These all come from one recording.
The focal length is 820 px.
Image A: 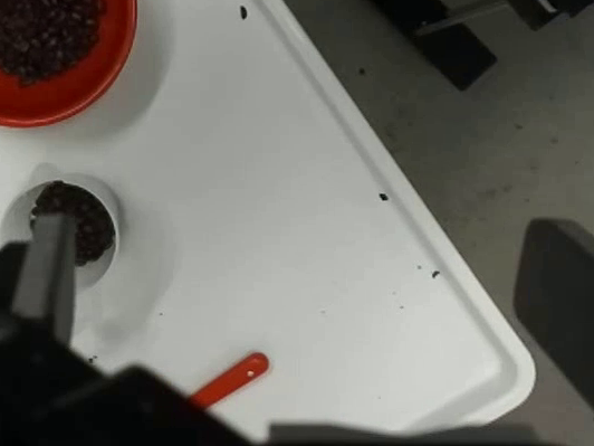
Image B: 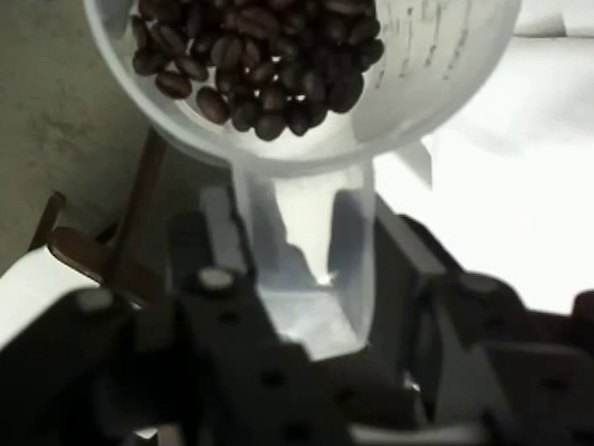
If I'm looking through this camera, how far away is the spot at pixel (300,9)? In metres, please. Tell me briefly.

Its depth is about 0.171 m.

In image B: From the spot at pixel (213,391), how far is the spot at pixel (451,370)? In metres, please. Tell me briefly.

Roughly 0.037 m in a straight line.

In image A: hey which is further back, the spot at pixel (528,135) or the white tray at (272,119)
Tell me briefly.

The spot at pixel (528,135) is the more distant one.

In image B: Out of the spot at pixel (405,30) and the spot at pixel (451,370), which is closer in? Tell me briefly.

Pretty sure it's the spot at pixel (451,370).

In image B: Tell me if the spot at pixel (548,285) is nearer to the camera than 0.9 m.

yep

